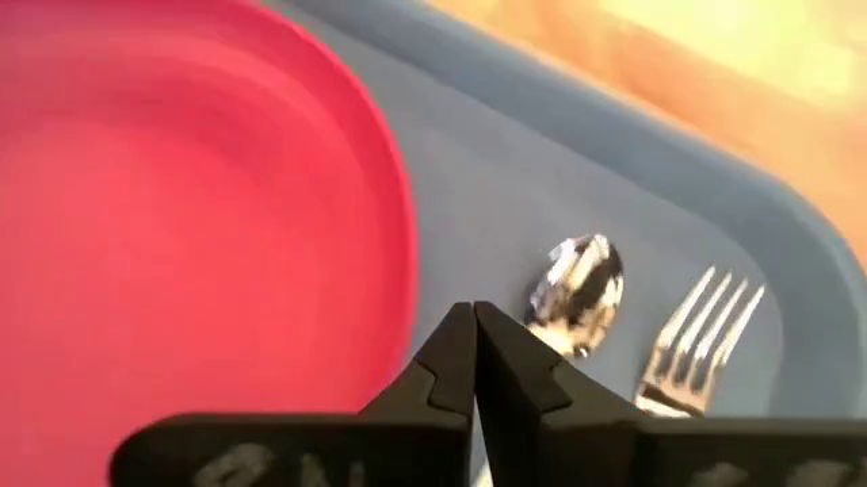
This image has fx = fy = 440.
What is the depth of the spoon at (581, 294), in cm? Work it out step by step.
Physical span ≈ 2.9 cm
Edges: (543, 277), (615, 309)
Span in the image = √((615 - 543)² + (309 - 277)²) = 79 px
Depth = focal length · physical span / span in the image = 440 · 2.9 / 79 = 16.2 cm
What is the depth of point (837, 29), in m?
0.245
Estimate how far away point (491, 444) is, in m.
0.082
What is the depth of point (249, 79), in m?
0.201
